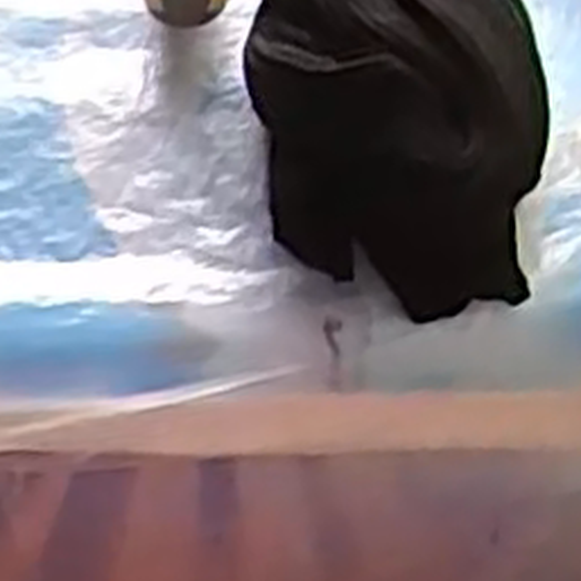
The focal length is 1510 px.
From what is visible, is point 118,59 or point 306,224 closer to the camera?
point 306,224

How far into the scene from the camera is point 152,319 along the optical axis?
0.504 meters

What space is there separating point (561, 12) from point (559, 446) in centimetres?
17.0

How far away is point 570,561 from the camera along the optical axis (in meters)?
0.593

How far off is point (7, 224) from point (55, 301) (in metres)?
0.039

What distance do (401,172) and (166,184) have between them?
0.096 metres

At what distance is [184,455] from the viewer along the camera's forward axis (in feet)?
1.684

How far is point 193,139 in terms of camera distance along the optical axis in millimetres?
540

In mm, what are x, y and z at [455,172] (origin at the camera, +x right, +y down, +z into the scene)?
(52, -37, 476)

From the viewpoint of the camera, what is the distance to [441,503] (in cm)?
55.4

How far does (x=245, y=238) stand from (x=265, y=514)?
100 mm

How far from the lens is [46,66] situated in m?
0.549

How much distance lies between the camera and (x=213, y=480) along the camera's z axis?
1.729 ft

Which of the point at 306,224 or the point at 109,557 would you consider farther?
the point at 109,557

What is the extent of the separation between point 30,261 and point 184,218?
0.056 m

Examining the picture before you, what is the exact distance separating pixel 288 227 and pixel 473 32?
3.44 inches

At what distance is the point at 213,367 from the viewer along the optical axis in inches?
20.01

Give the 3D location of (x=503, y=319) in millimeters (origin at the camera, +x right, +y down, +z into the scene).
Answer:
(73, 10, 524)

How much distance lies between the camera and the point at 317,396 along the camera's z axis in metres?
0.513

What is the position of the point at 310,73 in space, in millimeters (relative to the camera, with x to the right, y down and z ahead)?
(7, -70, 483)
